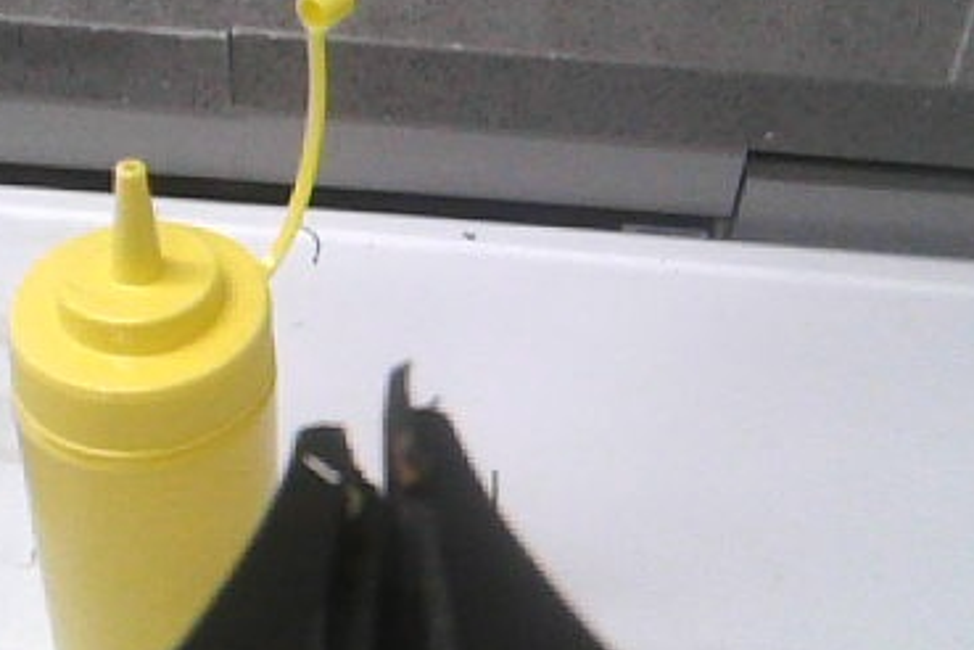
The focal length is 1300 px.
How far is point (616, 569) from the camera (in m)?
0.437
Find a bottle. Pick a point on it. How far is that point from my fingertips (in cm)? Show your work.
Where the fingertips would meet: pixel (386, 522), depth ≈ 11.7 cm
Bottle: pixel (141, 326), depth ≈ 28.0 cm
Ahead = object depth - fingertip depth = 28.0 - 11.7 = 16.3 cm
Right of the fingertips ≈ -4.9 cm
Down from the fingertips ≈ 0.3 cm
Total distance = sqrt(ahead^2 + right^2 + down^2) = sqrt(16.3^2 + (-4.9)^2 + 0.3^2) = 17.0 cm
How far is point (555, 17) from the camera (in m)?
0.555
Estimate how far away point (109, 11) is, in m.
0.546
